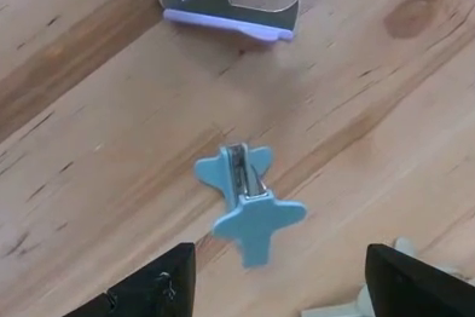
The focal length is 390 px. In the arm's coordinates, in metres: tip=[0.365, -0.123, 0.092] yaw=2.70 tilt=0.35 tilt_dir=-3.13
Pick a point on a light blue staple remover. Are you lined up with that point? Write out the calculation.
Light blue staple remover: at (230, 172)
Spot straight below the gripper: (235, 223)
Gap right in the picture ≈ 0.007 m
Gap up in the picture ≈ 0.016 m
Picture right, in the arm's axes = (cos(yaw), sin(yaw)) = (cos(2.70), sin(2.70)) = (-0.904, 0.427)
Picture up, in the arm's axes = (-sin(yaw), cos(yaw)) = (-0.427, -0.904)
Move = gap right × picture right + gap up × picture up = 0.007 × (-0.904, 0.427) + 0.016 × (-0.427, -0.904) = (-0.013, -0.011) m
Target = tip + move = (0.365, -0.123) + (-0.013, -0.011) = (0.352, -0.134) m
Length of the move = √((-0.013)² + (-0.011)²) = 0.017 m
Lined up (within 0.02 m)? 0.017 < 0.02, so yes
